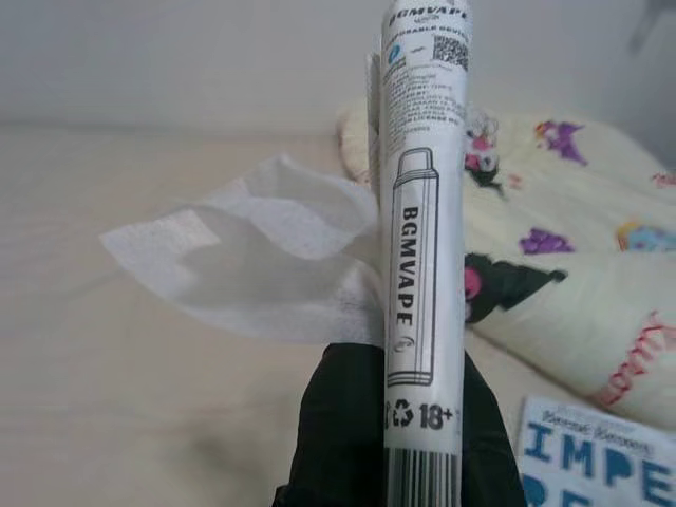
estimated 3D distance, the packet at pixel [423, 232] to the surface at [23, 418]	483mm
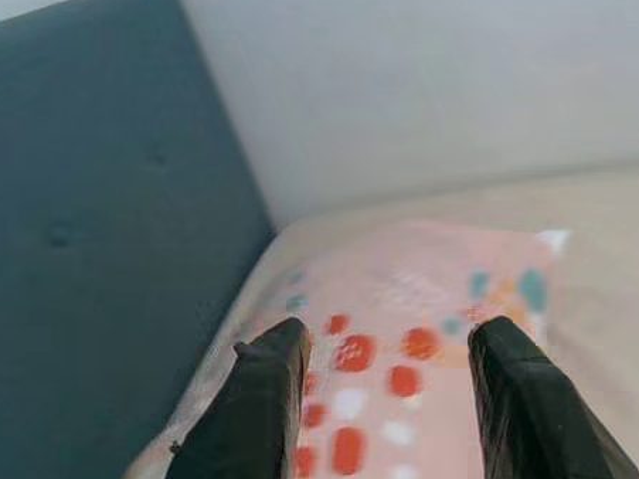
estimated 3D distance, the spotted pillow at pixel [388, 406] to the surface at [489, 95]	583mm
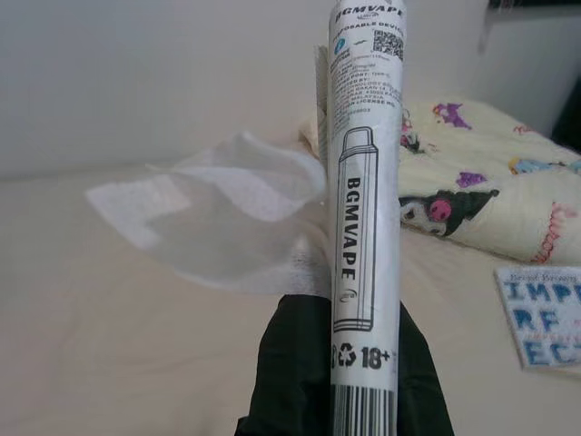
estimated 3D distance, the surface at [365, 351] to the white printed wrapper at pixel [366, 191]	32mm
